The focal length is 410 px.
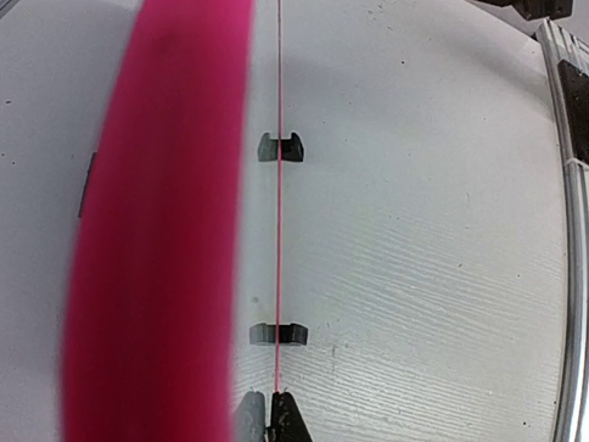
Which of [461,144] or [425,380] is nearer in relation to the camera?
[425,380]

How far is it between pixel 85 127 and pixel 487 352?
0.408 m

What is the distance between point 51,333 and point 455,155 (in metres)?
0.406

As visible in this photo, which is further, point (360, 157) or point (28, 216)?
point (360, 157)

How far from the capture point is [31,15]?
14.28 inches

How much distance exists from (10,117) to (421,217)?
0.395 m

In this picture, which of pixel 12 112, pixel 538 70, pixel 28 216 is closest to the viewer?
pixel 28 216

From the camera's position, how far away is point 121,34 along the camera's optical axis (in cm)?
37.7

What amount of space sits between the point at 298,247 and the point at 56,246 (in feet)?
0.630

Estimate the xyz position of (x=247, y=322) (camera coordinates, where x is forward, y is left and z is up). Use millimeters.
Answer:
(298, 34, -75)

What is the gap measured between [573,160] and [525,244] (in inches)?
6.69

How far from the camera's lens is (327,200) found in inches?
13.93

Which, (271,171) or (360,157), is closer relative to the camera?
(271,171)

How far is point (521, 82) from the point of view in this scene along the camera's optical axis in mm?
504

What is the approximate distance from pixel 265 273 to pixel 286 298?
25 mm

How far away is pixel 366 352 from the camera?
309 mm

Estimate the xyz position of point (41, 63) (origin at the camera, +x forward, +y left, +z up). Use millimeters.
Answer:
(341, 253, 157)

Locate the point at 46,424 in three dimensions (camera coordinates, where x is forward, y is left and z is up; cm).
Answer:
(23.2, 17.1, -14.7)

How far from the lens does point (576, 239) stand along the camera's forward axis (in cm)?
40.6

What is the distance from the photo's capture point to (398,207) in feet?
1.206

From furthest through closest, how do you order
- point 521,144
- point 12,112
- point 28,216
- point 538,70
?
point 538,70 → point 521,144 → point 12,112 → point 28,216

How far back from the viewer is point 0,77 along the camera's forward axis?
0.325 meters

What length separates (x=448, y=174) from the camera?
0.398 meters
